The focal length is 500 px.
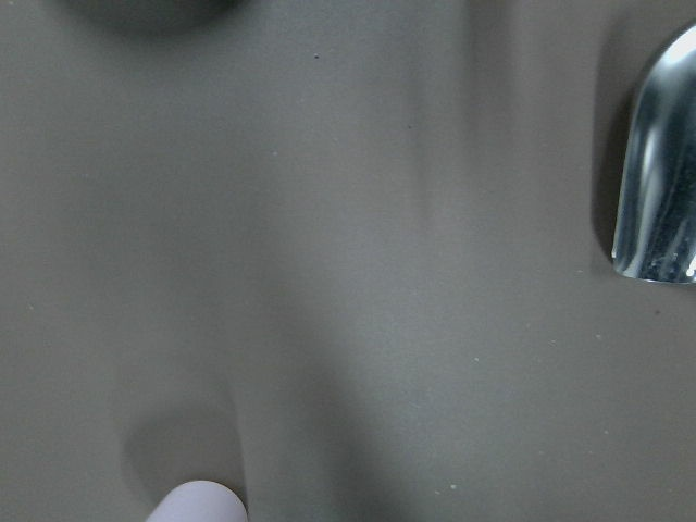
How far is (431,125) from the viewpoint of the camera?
28.6 centimetres

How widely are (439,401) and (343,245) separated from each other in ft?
0.382

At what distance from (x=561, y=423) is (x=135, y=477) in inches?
10.87

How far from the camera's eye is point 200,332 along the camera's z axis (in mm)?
309

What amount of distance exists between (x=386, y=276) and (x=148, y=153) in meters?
0.156

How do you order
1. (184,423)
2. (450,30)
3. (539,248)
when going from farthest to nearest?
(184,423), (539,248), (450,30)

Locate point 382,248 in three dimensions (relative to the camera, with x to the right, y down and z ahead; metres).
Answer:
(0.020, -0.006, 0.299)

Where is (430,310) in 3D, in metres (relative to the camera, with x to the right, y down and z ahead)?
(0.049, 0.031, 0.306)

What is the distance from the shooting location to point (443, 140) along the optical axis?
0.288 m

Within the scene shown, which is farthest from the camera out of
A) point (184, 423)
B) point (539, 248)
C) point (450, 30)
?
point (184, 423)

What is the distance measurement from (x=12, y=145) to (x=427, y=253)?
9.82 inches

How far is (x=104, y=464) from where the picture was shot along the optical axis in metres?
0.324

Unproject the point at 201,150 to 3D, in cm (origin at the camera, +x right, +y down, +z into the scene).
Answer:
(-8.5, -6.3, 28.9)

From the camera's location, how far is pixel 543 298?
0.998 feet

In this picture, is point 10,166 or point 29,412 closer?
point 10,166

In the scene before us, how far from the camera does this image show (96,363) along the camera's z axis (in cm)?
31.3

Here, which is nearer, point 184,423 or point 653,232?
point 653,232

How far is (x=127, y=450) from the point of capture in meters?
0.323

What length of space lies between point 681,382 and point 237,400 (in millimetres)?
278

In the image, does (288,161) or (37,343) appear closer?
(288,161)

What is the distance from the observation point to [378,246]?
299 mm

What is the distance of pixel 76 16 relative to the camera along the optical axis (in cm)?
27.7

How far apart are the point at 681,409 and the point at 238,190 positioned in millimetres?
306
